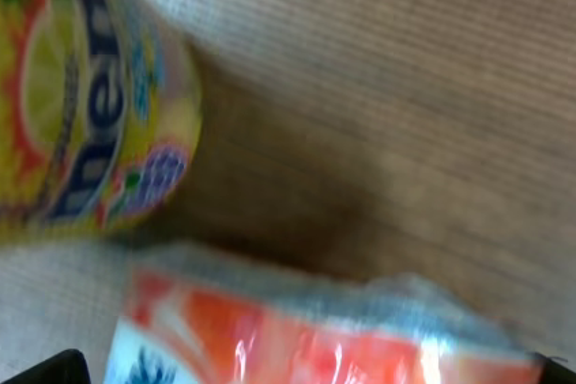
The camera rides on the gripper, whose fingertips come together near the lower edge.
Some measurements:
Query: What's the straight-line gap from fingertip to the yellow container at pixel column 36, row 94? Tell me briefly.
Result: The yellow container lies roughly 0.073 metres from the fingertips.
